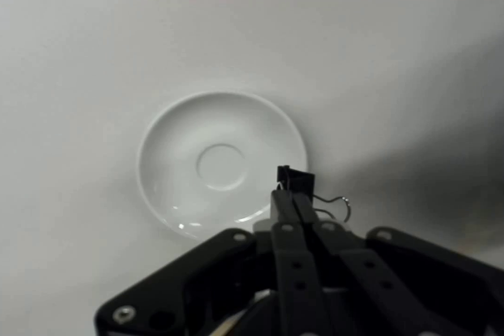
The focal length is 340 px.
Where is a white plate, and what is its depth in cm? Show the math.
Position in the image: (221, 117)
Edge pixels: (163, 223), (267, 101)
Size in the image = √((267 − 163)² + (223 − 101)²) = 160 px
Actual size ≈ 11.5 cm
Distance from the camera = focal length × actual size / size in the image = 340 × 11.5 / 160 = 24.4 cm
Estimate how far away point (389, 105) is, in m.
0.235
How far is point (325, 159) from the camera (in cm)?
25.1
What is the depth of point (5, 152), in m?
0.249
